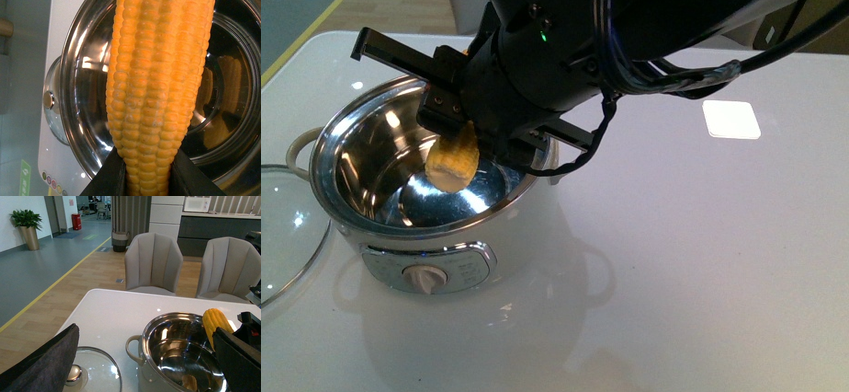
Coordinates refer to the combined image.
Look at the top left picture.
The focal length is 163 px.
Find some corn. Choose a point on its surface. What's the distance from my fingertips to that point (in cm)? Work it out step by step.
Where the fingertips would meet: pixel (143, 136), depth ≈ 10.0 cm
Corn: pixel (154, 81), depth ≈ 6.3 cm
Ahead = object depth - fingertip depth = 6.3 - 10.0 = -3.7 cm
Right of the fingertips ≈ 0.1 cm
Down from the fingertips ≈ -2.9 cm
Total distance = √(ahead² + right² + down²) = √((-3.7)² + 0.1² + (-2.9)²) = 4.7 cm
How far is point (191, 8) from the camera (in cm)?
6.1
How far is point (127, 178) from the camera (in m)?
0.071
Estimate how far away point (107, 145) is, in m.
0.216
